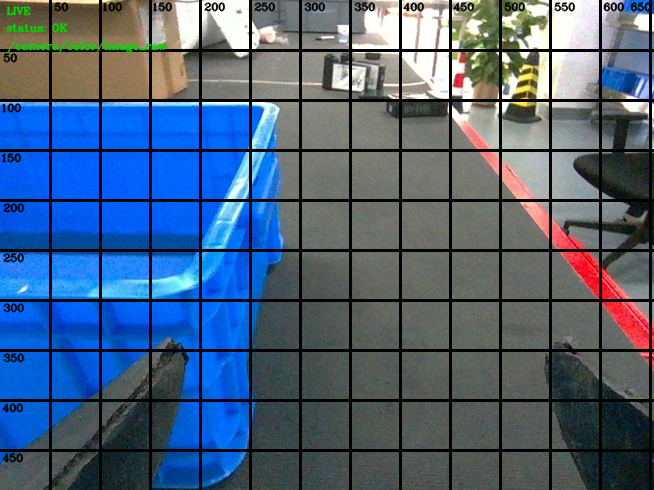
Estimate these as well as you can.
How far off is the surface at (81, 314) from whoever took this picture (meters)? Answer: Roughly 0.217 m from the viewpoint.
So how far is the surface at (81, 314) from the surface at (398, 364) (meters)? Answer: Straight line: 0.265 m.
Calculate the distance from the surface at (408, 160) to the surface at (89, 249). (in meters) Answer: Best guess: 0.578 m.
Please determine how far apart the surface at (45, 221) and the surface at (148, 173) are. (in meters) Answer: Roughly 0.153 m in a straight line.
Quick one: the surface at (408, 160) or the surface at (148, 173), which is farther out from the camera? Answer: The surface at (408, 160) is more distant.
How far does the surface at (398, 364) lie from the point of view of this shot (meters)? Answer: It's about 0.397 m away.
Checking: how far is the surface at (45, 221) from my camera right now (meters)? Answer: That's 0.543 m.
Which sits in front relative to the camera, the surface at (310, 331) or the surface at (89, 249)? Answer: The surface at (310, 331) is nearer.
